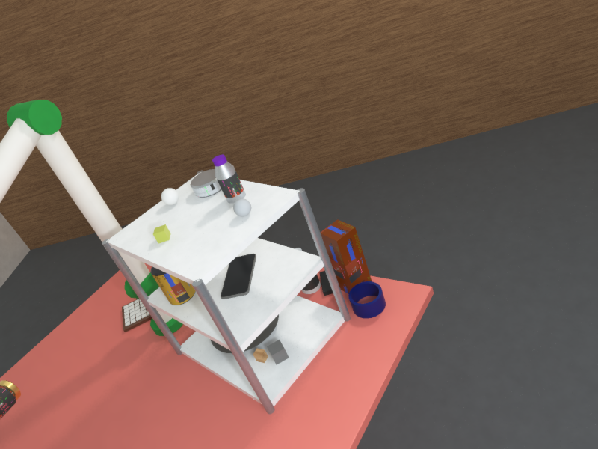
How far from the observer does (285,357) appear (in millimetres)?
1233

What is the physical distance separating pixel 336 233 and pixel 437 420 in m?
1.07

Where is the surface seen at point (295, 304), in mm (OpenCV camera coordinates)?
(-10, 231, 1391)

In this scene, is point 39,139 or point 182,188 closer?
point 39,139

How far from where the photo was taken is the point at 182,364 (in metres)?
1.36

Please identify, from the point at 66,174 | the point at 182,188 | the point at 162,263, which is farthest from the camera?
the point at 182,188

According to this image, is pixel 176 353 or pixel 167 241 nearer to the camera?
pixel 167 241

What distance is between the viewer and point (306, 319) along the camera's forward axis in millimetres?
1332

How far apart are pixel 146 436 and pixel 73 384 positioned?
38.2 centimetres

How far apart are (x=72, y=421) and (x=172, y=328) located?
353 mm

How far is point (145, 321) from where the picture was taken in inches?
61.76

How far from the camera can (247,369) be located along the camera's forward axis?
1.05 metres

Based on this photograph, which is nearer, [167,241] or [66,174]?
[167,241]

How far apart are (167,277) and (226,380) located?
31.6 centimetres

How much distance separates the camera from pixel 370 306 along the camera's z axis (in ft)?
4.14

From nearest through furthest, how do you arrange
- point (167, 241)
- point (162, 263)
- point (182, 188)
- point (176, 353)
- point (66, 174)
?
point (162, 263), point (167, 241), point (66, 174), point (182, 188), point (176, 353)

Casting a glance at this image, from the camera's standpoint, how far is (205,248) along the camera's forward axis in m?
1.01

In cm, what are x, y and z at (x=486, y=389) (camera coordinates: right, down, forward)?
(75.0, 66.0, 193.9)

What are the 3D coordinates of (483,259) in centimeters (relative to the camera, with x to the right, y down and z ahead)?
(96.0, 18.1, 252.2)

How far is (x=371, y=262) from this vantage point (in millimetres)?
2779

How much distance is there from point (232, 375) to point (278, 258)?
1.064ft

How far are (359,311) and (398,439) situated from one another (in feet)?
2.90

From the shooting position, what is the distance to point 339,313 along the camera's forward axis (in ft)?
4.29
